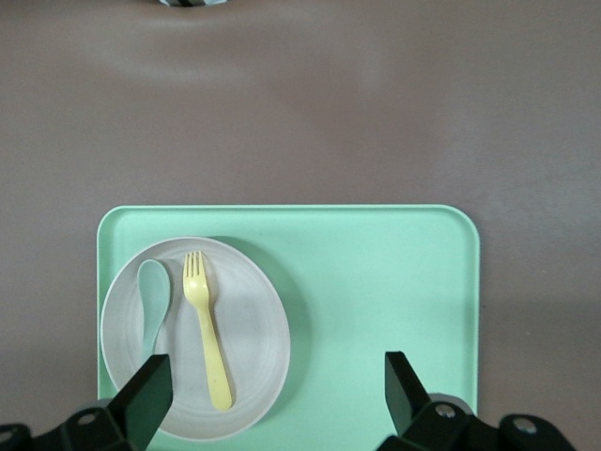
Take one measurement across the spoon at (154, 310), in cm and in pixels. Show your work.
Physical span ≈ 2.8 cm
Edge pixels: (142, 311), (168, 310)
Span in pixels = √((168 - 142)² + (311 - 310)²) = 26 px
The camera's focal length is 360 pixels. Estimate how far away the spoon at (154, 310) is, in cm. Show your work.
Distance = focal length · physical span / span in pixels = 360 · 2.8 / 26 = 38.8 cm
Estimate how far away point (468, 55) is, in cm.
31.8
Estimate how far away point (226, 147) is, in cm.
36.4
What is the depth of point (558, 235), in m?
0.305
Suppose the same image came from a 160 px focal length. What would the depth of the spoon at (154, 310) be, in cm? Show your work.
Distance = focal length · physical span / span in pixels = 160 · 2.8 / 26 = 17.2 cm
